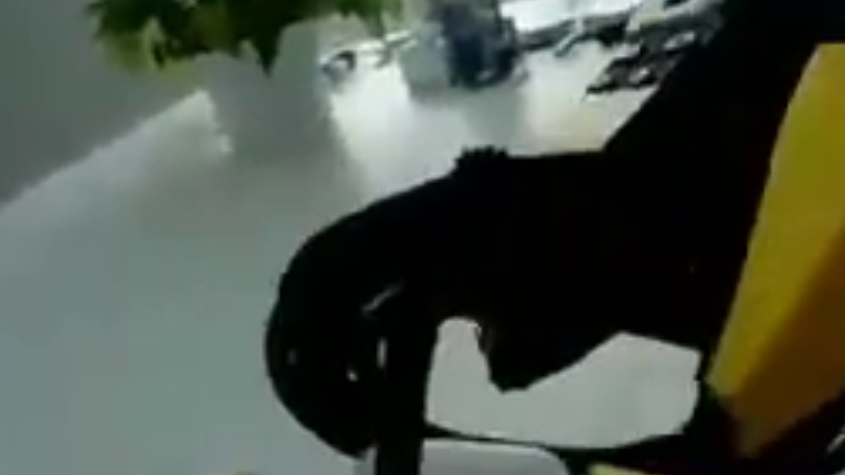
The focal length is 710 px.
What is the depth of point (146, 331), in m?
0.40
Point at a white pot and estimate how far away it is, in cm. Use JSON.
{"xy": [271, 112], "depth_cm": 77.7}
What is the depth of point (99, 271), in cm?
54.8
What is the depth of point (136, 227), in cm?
64.6
